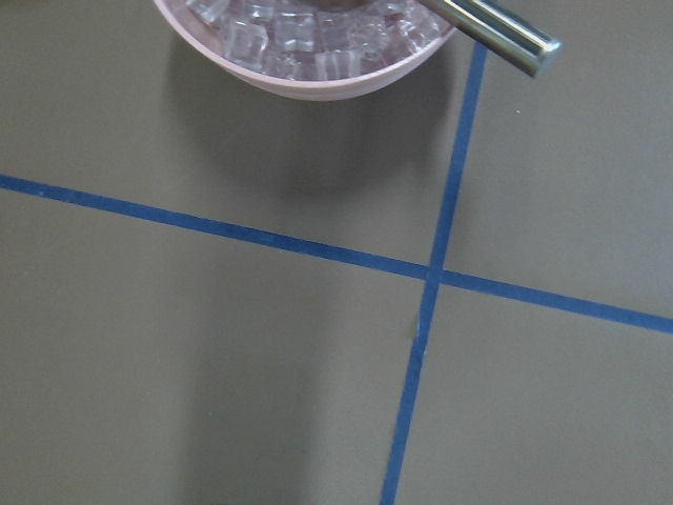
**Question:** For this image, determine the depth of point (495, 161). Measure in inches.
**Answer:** 13.6 in.

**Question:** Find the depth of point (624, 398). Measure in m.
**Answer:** 0.334 m.

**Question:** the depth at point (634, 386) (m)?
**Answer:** 0.334 m.

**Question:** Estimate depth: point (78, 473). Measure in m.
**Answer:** 0.343 m.

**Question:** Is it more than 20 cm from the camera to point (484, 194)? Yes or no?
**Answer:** Yes.

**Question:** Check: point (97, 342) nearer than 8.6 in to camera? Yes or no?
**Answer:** No.

